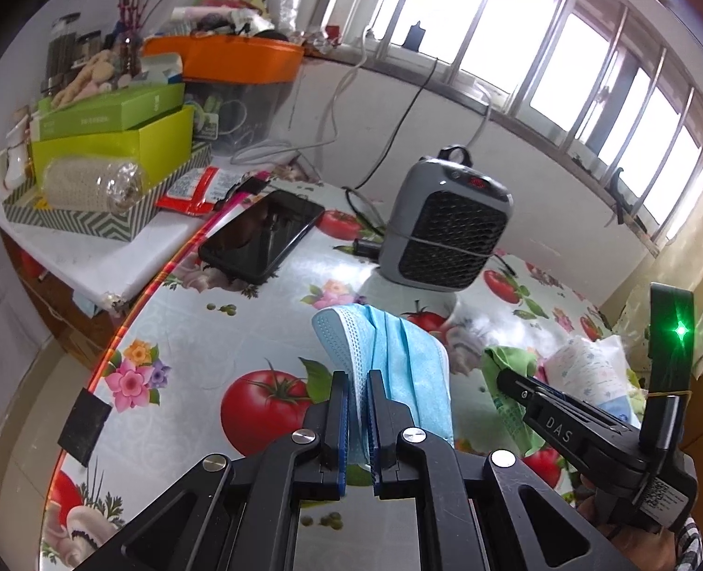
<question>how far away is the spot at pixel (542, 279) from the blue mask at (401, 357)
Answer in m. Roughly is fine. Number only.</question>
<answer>0.46</answer>
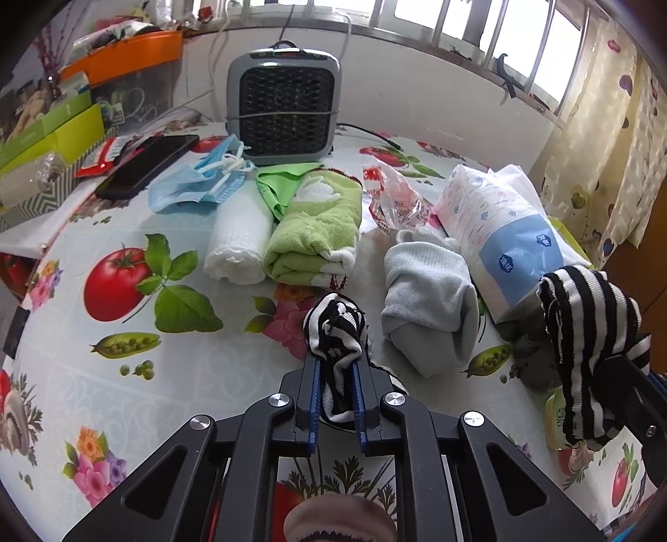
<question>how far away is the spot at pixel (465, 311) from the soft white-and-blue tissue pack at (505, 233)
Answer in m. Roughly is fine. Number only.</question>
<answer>0.08</answer>
